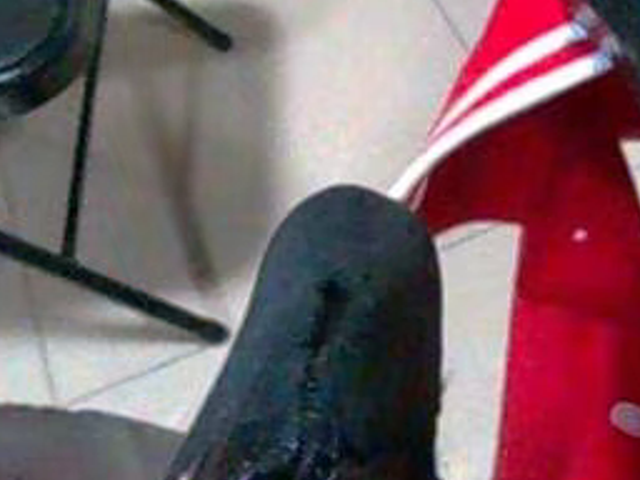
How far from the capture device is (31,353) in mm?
1066

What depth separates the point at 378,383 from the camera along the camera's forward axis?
0.245 ft

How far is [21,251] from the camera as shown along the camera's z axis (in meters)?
0.90

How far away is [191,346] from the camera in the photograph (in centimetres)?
104.8

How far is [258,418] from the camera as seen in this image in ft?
0.23

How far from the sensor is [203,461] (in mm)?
69
